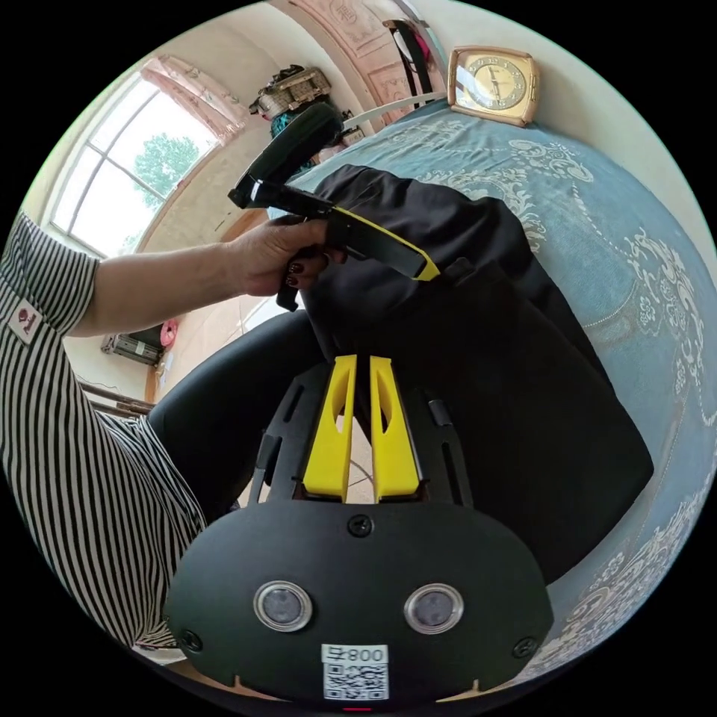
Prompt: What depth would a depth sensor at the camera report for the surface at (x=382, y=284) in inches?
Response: 9.1 inches

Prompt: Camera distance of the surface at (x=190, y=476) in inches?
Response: 7.1 inches

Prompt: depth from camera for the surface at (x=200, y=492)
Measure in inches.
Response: 7.1 inches

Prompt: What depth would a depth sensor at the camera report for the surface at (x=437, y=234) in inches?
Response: 8.3 inches

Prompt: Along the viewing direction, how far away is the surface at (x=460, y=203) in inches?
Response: 7.5 inches

